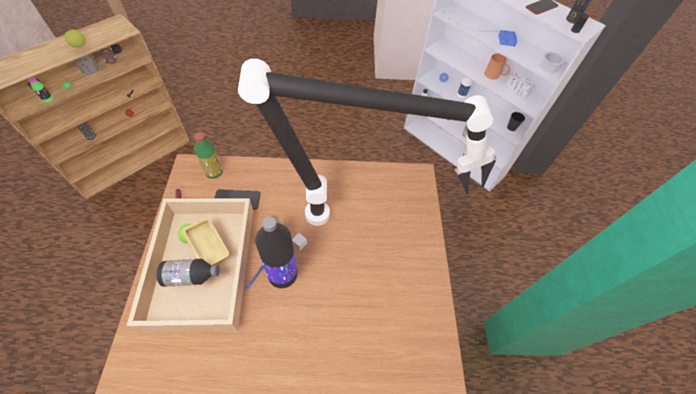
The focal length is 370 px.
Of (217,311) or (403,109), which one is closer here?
(403,109)

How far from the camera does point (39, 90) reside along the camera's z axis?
172.0 centimetres

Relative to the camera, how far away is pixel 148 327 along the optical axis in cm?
94.8

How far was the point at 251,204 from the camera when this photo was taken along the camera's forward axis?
1222 millimetres

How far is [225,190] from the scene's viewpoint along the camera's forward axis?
4.090ft

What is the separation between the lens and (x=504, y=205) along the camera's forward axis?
234.6 cm

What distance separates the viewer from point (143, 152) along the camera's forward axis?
8.002 feet

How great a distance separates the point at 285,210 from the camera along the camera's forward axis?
1.225 metres

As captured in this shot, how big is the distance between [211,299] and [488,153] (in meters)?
0.874

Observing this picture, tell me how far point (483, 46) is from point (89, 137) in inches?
87.30

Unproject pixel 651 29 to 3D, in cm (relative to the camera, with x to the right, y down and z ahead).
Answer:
(132.2, -72.8, 162.4)

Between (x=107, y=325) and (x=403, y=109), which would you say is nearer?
(x=403, y=109)

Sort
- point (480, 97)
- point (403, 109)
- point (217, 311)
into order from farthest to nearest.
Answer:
1. point (217, 311)
2. point (480, 97)
3. point (403, 109)

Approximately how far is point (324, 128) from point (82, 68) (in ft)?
4.609

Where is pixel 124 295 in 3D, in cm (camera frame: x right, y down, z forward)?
(-115.8, 50.8, 192.8)

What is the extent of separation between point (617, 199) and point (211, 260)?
2.528 metres

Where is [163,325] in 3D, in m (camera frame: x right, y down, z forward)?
(-0.465, 0.324, 0.940)

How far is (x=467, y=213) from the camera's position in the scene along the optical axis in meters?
2.300

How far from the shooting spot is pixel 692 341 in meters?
1.934

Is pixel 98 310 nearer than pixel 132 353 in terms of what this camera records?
No

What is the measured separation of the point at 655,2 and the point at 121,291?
9.130ft

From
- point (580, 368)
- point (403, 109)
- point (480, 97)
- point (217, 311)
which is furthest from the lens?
point (580, 368)

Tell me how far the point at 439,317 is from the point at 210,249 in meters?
0.689
